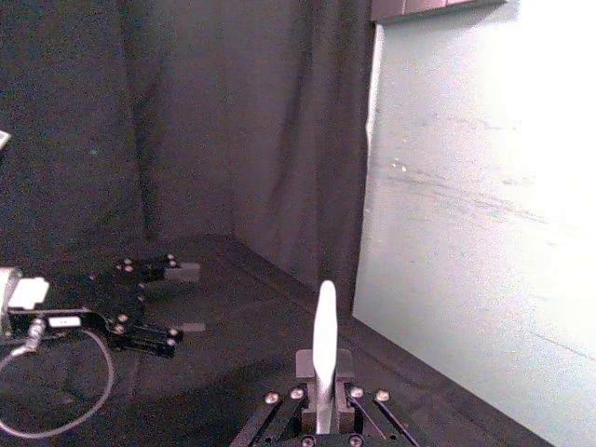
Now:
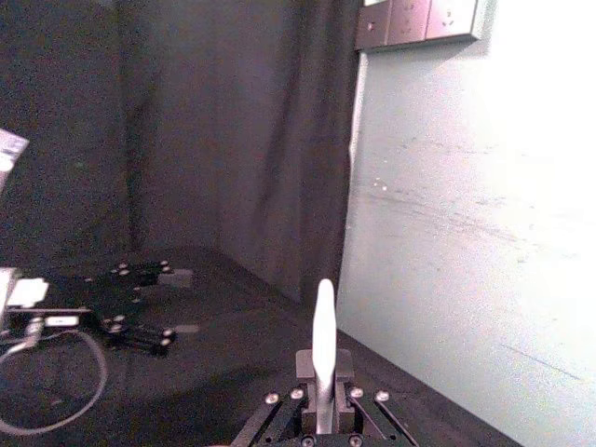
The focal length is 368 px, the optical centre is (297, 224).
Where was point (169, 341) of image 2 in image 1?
[174, 341]
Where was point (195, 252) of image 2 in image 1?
[209, 241]
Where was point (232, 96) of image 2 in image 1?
[241, 78]
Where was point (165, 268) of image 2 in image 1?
[171, 263]
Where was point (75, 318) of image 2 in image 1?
[78, 319]
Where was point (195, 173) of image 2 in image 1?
[206, 160]
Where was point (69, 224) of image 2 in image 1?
[82, 216]
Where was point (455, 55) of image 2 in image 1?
[480, 21]
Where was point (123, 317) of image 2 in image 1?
[126, 316]
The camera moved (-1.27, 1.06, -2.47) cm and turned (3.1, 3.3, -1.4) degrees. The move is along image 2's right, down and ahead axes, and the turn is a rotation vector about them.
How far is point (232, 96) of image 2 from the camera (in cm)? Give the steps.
In image 1: (241, 78)
Lens distortion: small
Corrected for the turn = (241, 78) rotated by (-3.1, -3.3, 1.4) degrees = (224, 98)
Disparity in x = 224 - 232 = -8 px, too small to triangulate
Depth ≈ 77.5 cm
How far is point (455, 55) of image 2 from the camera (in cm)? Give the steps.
In image 1: (480, 21)
Lens distortion: small
Corrected for the turn = (480, 21) rotated by (-3.1, -3.3, 1.4) degrees = (454, 55)
Disparity in x = 454 - 455 = -1 px, too small to triangulate
Depth ≈ 68.0 cm
